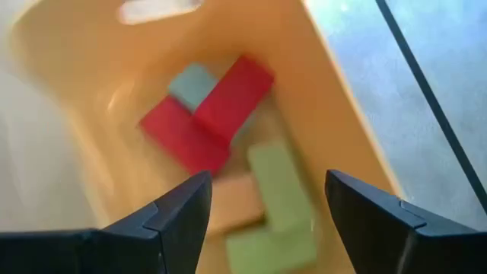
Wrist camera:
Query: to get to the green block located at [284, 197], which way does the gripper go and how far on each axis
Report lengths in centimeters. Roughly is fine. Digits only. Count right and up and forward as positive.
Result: [1, -4, 5]
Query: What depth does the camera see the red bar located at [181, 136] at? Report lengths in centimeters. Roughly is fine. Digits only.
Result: 17
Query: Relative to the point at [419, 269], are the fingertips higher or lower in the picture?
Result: higher
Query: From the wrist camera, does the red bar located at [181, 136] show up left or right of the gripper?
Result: left
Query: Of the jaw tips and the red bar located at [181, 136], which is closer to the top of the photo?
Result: the red bar located at [181, 136]
